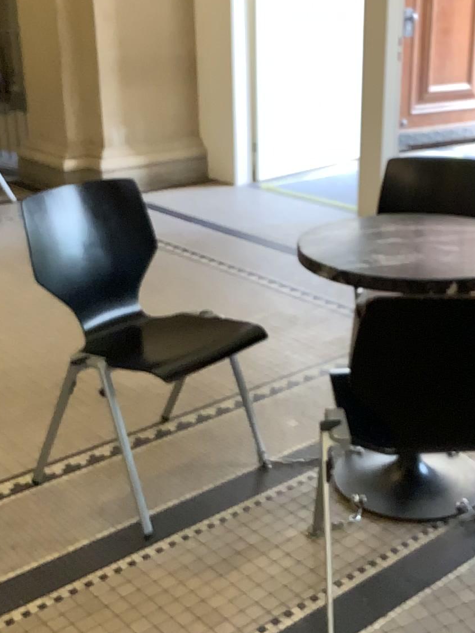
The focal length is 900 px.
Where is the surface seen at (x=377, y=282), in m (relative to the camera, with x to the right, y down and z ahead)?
(0.31, -0.07, 1.97)

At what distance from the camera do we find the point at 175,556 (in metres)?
2.32

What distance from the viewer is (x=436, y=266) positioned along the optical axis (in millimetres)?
2158

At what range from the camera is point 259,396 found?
3.12 metres

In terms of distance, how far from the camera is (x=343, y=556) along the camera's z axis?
2.28 metres

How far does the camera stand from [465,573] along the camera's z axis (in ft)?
7.19

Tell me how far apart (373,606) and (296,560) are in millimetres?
250

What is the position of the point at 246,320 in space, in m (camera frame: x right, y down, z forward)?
(0.04, 0.02, 3.81)

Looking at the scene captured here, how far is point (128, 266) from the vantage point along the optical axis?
2735 millimetres

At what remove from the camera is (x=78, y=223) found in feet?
8.48

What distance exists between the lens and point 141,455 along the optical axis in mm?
2765

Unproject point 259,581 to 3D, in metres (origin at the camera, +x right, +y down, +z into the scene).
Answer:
(0.05, 0.64, 2.20)

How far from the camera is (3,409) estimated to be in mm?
3122
